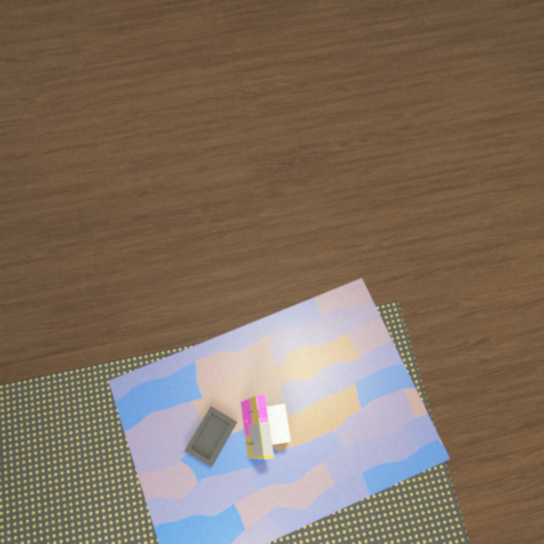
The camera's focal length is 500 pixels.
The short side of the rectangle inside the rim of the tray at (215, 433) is 3.3 cm.
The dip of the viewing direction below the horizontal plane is 73 deg.
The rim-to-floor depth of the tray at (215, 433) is 0.8 cm.
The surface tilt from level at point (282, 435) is 0 deg.
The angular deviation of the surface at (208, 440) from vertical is 90 deg.
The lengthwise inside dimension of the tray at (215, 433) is 6.1 cm.
